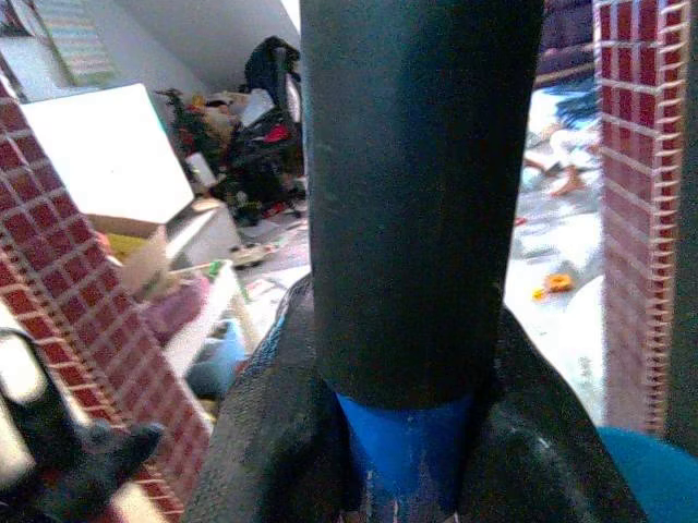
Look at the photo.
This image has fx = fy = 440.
how far away is the spot at pixel x=284, y=375 from the camera in this shot
A) 19.8 cm
B) 6.5 cm
C) 11.3 cm
B)
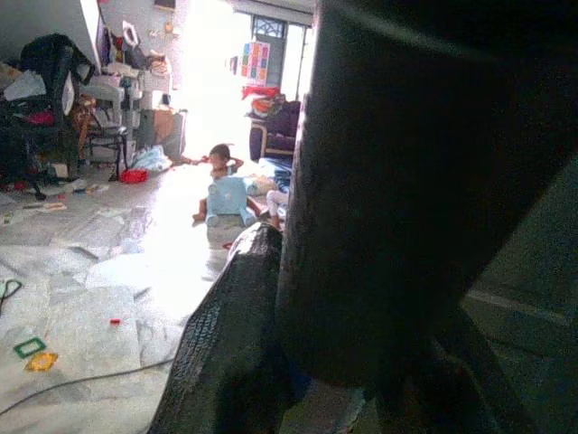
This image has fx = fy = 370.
how far away is the spot at pixel x=69, y=400 from the camera in this shot
A) 106.5 cm
B) 60.7 cm
C) 327.9 cm
D) 186.9 cm
A)
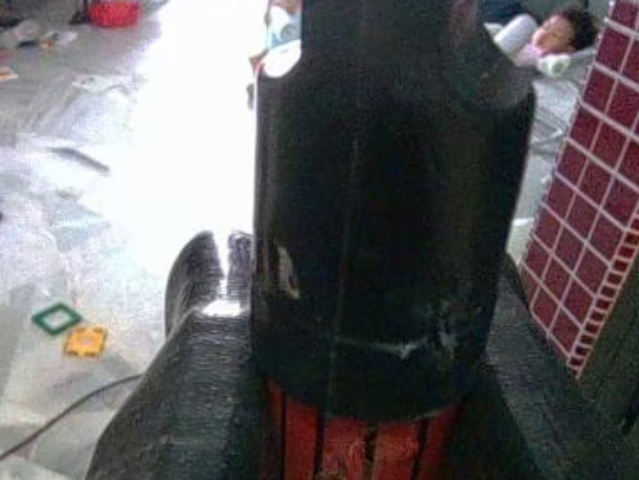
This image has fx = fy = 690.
how far away is the spot at pixel x=326, y=370 from the camera in this shot
A) 15.1 cm
B) 6.3 cm
C) 9.8 cm
B)
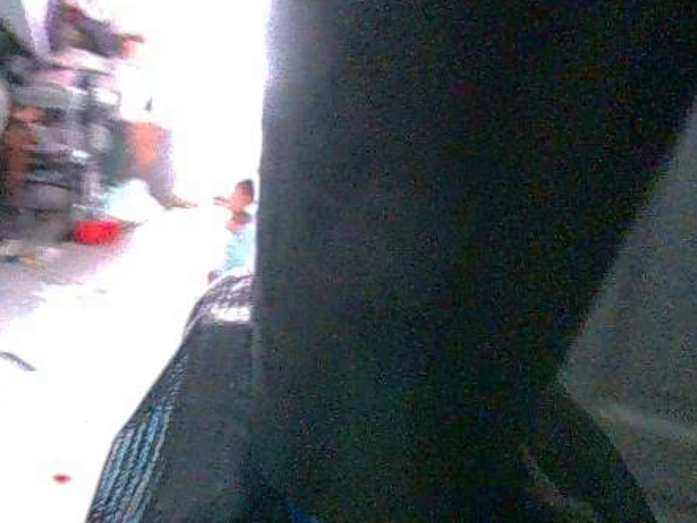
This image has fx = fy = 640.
how far away is the spot at pixel x=248, y=519 from the camera in this shot
A) 12.4 cm
B) 4.0 cm
C) 5.8 cm
D) 8.5 cm
C)
